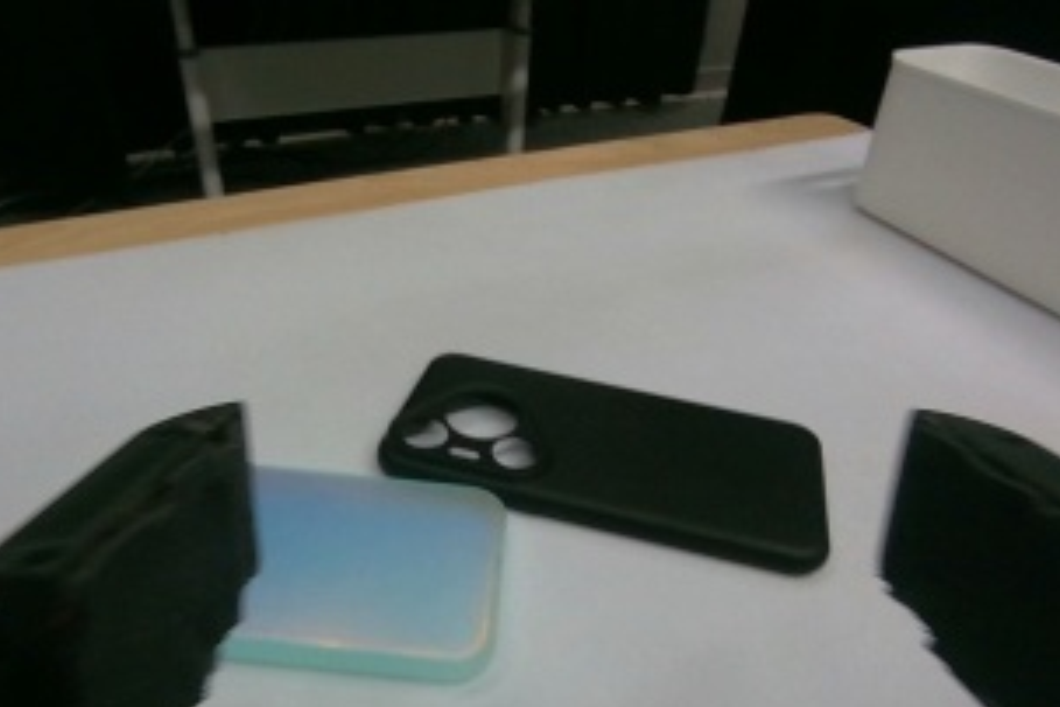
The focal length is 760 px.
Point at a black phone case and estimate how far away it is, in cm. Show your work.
Position in the image: (617, 460)
Edges: (399, 407), (825, 507)
Size in pixels = √((825 − 399)² + (507 − 407)²) = 438 px
Actual size ≈ 16.3 cm
Distance = focal length × actual size ÷ size in pixels = 760 × 16.3 ÷ 438 = 28.3 cm
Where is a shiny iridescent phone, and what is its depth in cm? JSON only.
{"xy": [372, 572], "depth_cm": 23.9}
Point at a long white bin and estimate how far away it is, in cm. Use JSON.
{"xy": [1058, 194], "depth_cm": 38.9}
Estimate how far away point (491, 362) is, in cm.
32.9
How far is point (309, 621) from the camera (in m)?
0.224
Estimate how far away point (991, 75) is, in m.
0.483
